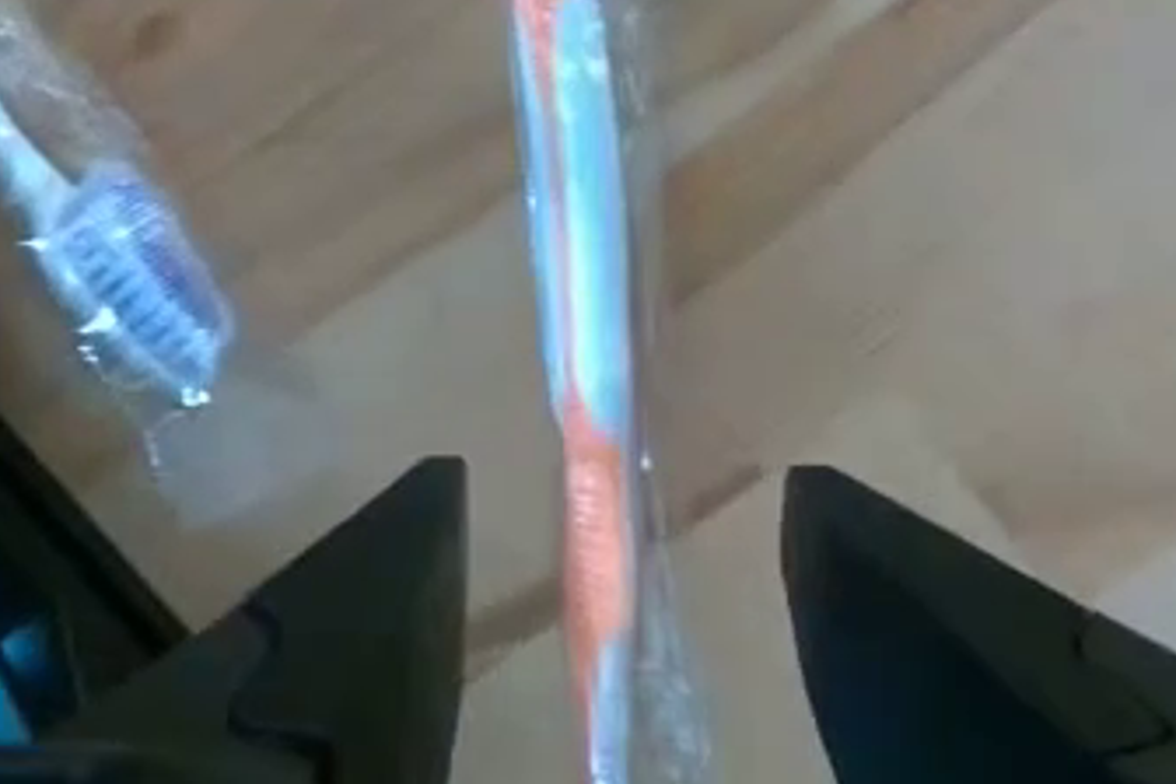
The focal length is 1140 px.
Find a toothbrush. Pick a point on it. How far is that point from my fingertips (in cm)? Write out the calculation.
Where the fingertips would meet: at (619, 520), depth ≈ 11.0 cm
Toothbrush: at (565, 82), depth ≈ 14.4 cm
Forward = object depth − fingertip depth = 14.4 − 11.0 = 3.4 cm
Right of the fingertips ≈ -0.4 cm
Down from the fingertips ≈ -5.0 cm
Straight-line distance = √(forward² + right² + down²) = √(3.4² + (-0.4)² + (-5.0)²) = 6.1 cm
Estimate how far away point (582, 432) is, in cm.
15.4
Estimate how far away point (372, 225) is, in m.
0.155
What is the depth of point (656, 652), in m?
0.169
